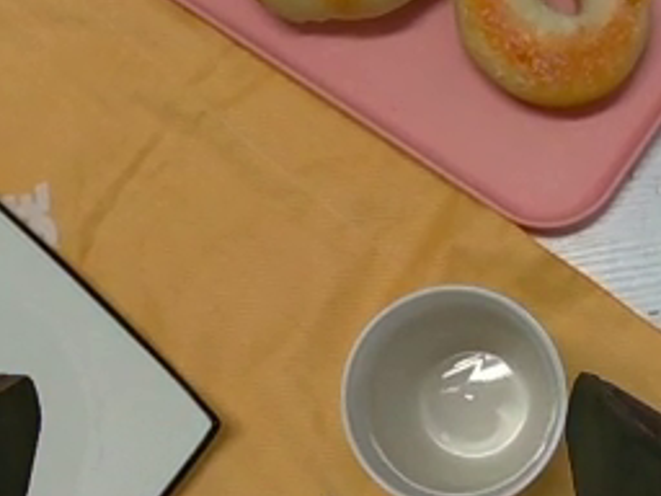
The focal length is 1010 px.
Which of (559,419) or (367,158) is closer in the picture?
(559,419)

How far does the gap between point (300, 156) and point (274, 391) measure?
0.372 ft

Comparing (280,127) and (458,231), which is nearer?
(458,231)

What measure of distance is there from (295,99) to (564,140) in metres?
0.130

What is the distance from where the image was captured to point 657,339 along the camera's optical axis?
1.446 ft

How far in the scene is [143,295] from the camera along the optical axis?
0.496m

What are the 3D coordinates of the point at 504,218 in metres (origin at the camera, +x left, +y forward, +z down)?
(-0.079, 0.460, -0.013)

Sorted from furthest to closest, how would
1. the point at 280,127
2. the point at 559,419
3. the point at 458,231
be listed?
the point at 280,127 > the point at 458,231 > the point at 559,419

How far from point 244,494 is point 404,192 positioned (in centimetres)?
16.0

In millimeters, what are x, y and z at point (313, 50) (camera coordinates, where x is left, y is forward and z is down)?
(8, 500, -96)

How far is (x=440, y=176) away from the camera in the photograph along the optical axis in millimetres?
474

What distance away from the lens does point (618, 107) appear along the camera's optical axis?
0.464 m

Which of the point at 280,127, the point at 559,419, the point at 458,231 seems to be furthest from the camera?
the point at 280,127

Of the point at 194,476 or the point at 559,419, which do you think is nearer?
the point at 559,419

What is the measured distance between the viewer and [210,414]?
0.459 m

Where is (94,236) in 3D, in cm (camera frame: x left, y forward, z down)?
(11.8, 50.7, -0.6)

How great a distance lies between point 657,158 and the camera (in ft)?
1.509

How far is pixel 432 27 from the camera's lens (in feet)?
1.607

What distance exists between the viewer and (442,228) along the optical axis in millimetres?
469

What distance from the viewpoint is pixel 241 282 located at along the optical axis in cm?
48.6

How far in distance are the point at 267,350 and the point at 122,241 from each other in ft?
0.305

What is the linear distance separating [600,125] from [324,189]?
13.2 centimetres

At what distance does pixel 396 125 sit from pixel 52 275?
18.3 centimetres
